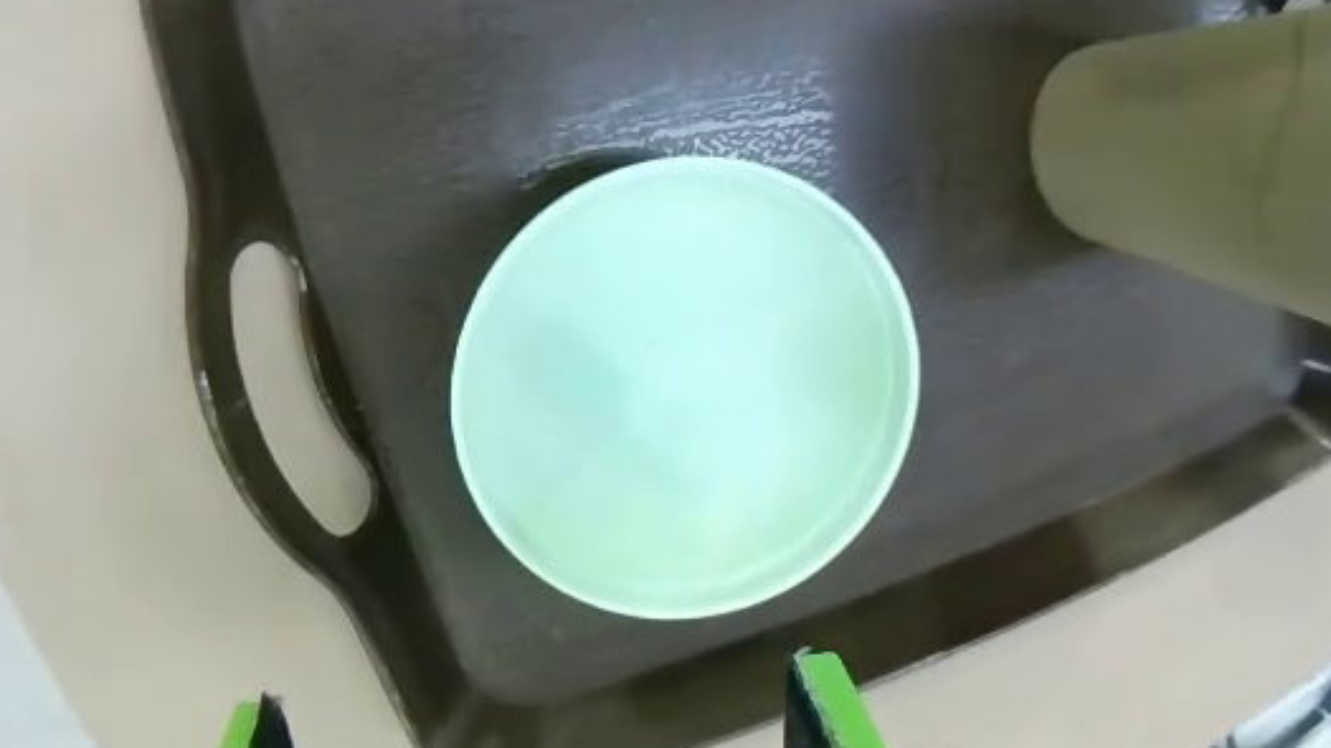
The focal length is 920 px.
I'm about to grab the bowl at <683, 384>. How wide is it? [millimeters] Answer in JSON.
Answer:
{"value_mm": 115}
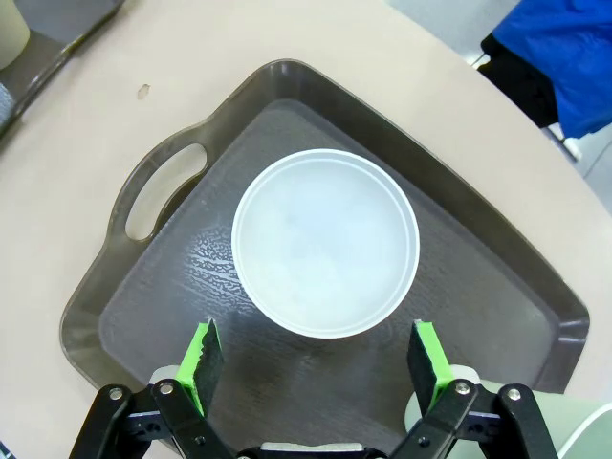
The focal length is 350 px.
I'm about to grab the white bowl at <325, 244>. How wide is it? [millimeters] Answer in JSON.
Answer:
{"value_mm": 113}
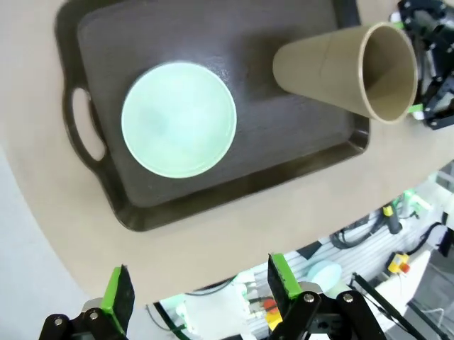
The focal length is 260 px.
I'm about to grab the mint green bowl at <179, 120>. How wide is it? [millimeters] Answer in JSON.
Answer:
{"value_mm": 115}
